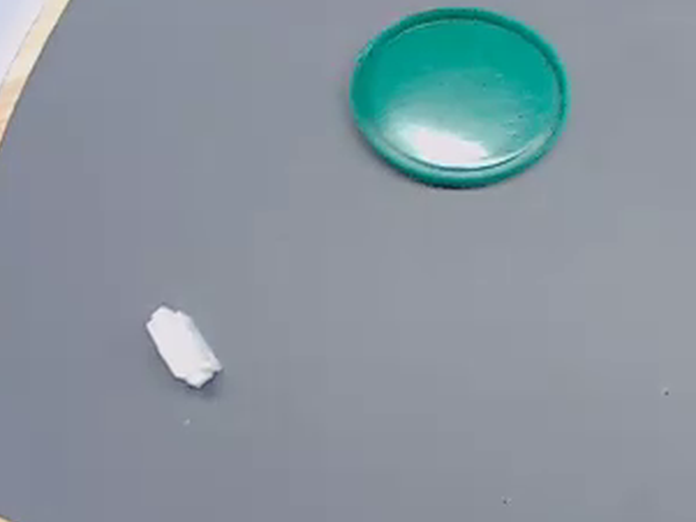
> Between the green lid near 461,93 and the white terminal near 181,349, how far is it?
142 millimetres
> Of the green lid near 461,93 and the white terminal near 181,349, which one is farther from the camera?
the green lid
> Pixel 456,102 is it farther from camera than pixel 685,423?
yes
